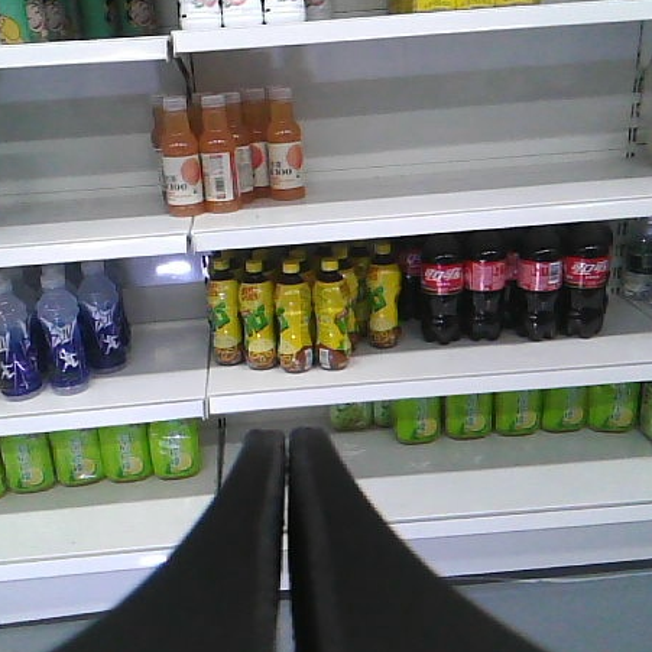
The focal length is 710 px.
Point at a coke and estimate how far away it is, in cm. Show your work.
Position in the image: (444, 266)
Endpoints: (421, 289), (463, 289)
Apparent size = 463 - 421 = 42 px
Real size ≈ 7.8 cm
Distance from the camera = focal length * real size / apparent size = 710 * 7.8 / 42 = 131.9 cm
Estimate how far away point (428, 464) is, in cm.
144.3
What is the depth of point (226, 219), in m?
1.209
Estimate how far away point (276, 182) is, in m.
1.308
